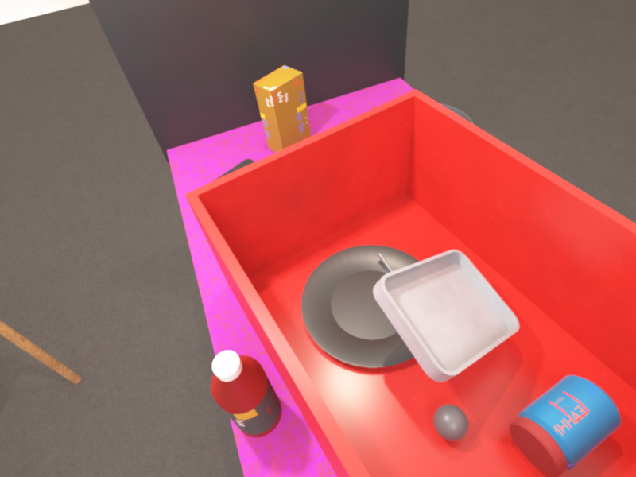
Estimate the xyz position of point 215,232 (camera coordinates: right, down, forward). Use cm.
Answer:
(-12.6, -0.7, 50.3)

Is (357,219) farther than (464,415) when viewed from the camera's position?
Yes

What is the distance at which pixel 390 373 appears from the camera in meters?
0.587

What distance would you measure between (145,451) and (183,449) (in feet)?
0.395

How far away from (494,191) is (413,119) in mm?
183

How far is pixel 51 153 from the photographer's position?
2345mm

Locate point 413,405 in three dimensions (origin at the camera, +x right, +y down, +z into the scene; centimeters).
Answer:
(12.9, 22.7, 55.6)

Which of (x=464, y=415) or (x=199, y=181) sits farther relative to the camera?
(x=199, y=181)

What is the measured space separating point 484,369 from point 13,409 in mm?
1549

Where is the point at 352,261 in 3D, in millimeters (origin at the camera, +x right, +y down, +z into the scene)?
(60, 39, 710)

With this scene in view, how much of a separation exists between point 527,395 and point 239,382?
1.261ft

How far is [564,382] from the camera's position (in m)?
0.501

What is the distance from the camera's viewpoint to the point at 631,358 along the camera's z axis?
519 mm

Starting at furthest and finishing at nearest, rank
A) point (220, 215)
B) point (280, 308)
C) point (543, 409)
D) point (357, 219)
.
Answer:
point (357, 219) → point (280, 308) → point (220, 215) → point (543, 409)

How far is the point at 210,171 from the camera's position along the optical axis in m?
0.931

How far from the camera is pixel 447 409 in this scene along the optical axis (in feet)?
1.674

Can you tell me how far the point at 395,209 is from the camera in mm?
792

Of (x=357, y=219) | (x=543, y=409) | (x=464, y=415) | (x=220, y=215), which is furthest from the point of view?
(x=357, y=219)

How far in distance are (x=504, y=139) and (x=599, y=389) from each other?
5.835 feet

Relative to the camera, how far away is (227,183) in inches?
22.23

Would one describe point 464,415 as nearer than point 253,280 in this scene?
Yes

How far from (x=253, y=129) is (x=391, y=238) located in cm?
48.4

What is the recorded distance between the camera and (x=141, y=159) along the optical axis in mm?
2221
